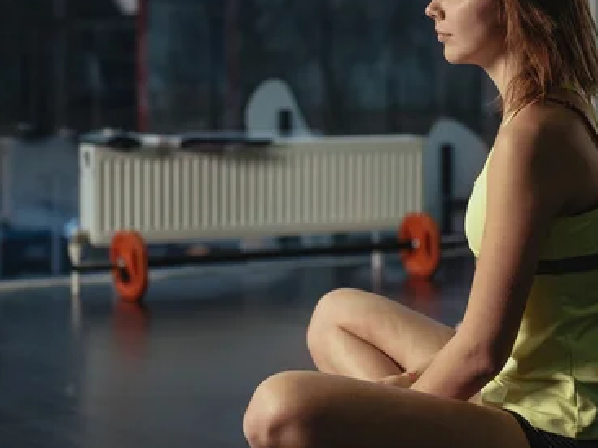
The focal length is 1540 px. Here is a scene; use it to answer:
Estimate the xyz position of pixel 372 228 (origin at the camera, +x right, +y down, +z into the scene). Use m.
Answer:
(0.31, 0.02, 6.51)

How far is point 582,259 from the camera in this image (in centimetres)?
216

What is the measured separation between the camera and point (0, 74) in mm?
6077

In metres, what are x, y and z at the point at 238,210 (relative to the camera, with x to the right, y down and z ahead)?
(-0.24, -0.05, 6.22)

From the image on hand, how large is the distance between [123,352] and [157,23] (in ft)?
6.73

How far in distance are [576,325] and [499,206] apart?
23 cm

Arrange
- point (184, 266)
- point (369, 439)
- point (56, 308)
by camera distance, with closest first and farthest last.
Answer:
1. point (369, 439)
2. point (56, 308)
3. point (184, 266)

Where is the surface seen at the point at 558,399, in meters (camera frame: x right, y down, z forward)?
(0.37, 0.25, 2.20)

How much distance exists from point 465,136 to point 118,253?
202 centimetres

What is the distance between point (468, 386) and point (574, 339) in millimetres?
165

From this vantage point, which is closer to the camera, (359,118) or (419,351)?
(419,351)

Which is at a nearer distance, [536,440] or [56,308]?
[536,440]

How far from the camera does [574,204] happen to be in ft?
6.99

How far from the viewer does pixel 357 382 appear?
7.07 ft

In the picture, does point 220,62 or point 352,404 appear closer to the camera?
point 352,404

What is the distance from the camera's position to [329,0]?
6802mm

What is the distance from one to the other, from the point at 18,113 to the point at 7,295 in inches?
28.7

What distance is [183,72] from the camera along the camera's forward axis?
6.48m

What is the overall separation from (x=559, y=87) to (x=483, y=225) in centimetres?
23

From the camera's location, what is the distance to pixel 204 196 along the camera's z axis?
6.13 m

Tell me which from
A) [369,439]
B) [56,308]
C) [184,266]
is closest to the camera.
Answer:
[369,439]

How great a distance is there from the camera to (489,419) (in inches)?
85.3

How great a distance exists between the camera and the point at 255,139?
248 inches
